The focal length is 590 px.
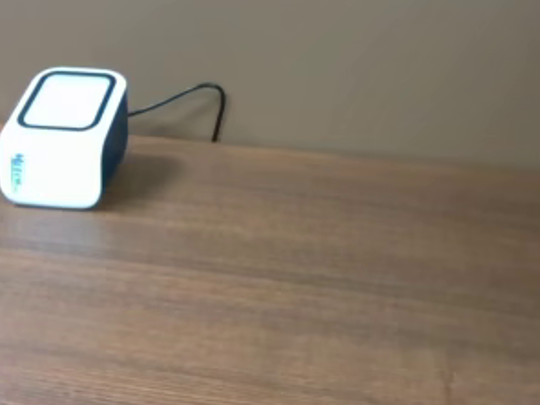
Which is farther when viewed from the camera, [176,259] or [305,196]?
[305,196]

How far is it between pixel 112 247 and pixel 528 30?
1.382 feet

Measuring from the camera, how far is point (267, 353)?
364 millimetres

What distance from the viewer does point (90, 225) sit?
0.481 m

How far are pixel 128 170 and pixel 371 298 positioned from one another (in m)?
0.275

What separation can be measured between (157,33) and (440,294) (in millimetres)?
376

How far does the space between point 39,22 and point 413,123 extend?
402mm

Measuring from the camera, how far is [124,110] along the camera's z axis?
21.06 inches

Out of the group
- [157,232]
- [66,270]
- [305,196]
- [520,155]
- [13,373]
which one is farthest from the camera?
[520,155]

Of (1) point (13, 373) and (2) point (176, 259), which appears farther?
(2) point (176, 259)

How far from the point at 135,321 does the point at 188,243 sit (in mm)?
96

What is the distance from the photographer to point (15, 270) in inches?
16.69

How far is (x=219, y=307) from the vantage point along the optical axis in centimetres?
39.8

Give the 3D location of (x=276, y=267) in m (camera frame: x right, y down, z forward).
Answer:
(0.005, 0.047, 0.440)

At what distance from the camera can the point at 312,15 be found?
0.564m

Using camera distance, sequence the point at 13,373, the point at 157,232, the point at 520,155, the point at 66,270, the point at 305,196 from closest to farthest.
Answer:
the point at 13,373
the point at 66,270
the point at 157,232
the point at 305,196
the point at 520,155

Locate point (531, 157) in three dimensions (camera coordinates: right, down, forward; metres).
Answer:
(0.270, -0.046, 0.605)

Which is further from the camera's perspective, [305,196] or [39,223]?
[305,196]

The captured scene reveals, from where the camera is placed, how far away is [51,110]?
506mm

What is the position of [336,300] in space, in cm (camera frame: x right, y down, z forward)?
(4.6, 6.7, 41.0)

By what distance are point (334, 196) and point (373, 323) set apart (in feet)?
0.564

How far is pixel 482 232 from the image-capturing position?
495 mm

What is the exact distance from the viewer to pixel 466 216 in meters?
0.515
